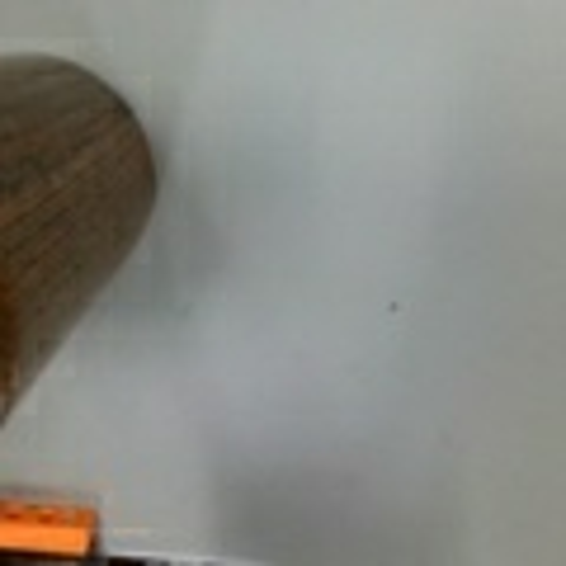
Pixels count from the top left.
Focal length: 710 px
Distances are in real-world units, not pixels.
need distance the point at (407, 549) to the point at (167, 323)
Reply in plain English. My estimate is 16.4 cm.
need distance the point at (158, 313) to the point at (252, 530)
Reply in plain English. My estimate is 12.2 cm.
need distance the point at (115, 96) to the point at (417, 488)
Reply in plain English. My estimate is 21.8 cm.
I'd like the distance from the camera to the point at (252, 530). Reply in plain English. 35.2 cm or so.
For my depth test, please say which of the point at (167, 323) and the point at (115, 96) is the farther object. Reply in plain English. That's the point at (167, 323).
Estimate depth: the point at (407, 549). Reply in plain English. That's 35.4 cm.
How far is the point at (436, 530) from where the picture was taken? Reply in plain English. Depth: 34.9 cm.
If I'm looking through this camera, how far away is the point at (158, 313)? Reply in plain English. About 30.8 cm from the camera.
